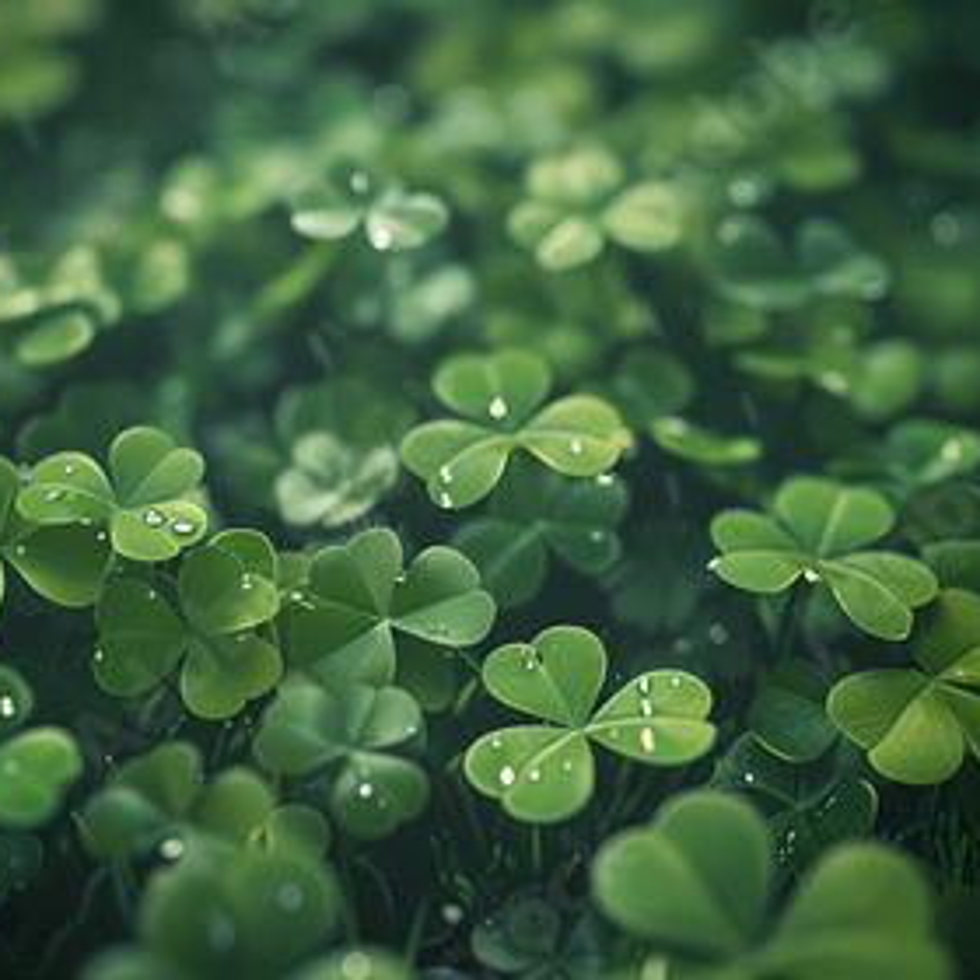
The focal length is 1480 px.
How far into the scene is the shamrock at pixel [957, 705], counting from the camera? approx. 143 mm
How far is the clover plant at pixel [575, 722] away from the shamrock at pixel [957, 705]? approx. 37 mm
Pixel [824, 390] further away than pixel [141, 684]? yep
